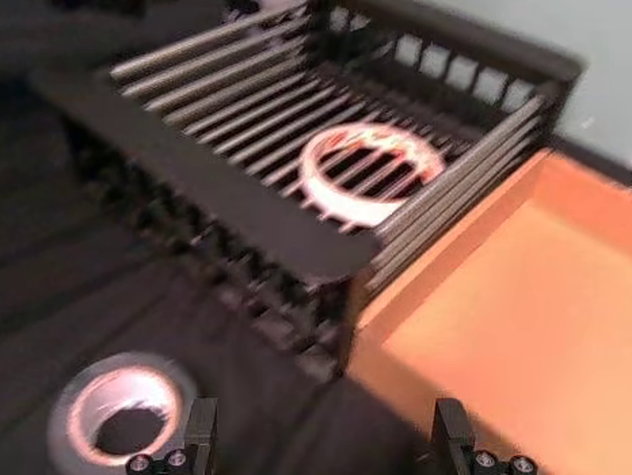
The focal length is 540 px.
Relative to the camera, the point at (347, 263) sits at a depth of 199 mm.
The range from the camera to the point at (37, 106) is 423 mm.
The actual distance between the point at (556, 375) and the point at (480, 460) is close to 140 mm.
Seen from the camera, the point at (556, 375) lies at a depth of 273 mm.
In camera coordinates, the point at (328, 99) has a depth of 445 mm.
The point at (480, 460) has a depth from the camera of 155 mm.
